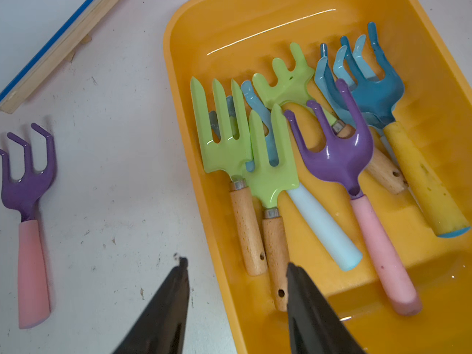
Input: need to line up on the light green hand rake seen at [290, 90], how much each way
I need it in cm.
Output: Right 6.6cm / up 1.1cm
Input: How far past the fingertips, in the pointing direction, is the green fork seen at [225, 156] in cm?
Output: 15.3cm
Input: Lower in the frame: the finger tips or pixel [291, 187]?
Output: The finger tips
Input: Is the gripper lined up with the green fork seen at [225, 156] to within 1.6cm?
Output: No
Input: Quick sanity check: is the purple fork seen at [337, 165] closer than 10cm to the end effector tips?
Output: No
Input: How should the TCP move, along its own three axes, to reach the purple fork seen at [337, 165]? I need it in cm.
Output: Right 10.5cm / down 4.3cm / forward 15.0cm
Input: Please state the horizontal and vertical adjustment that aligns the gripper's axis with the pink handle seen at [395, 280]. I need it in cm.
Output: Right 14.3cm / down 11.2cm
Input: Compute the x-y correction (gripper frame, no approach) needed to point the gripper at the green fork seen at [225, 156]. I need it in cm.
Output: Left 0.9cm / down 3.5cm
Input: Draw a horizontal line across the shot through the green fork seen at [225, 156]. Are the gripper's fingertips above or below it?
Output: Below
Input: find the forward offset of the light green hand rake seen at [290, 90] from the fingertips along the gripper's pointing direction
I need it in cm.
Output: 21.6cm
